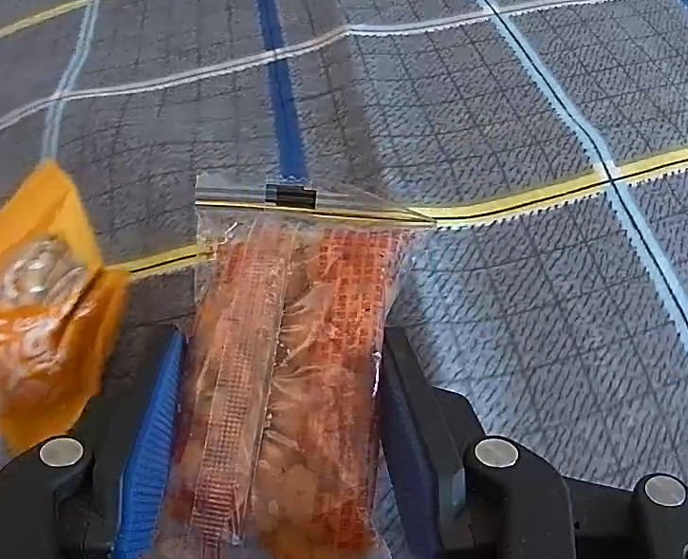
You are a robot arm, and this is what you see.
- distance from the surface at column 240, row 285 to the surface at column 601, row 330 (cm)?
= 10.0
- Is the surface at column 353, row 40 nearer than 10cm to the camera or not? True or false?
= False
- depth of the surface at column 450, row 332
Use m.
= 0.161
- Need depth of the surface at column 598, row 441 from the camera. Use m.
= 0.138
